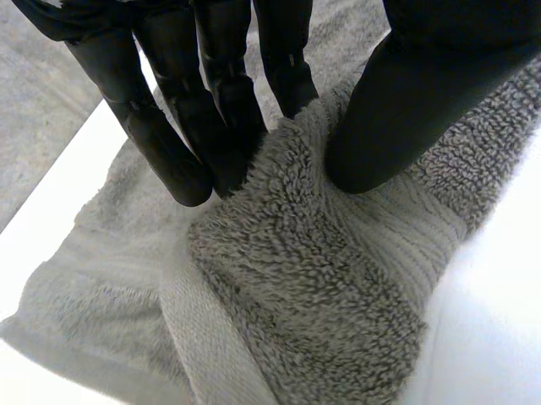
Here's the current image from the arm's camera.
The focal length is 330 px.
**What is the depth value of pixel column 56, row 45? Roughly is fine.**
49 centimeters.

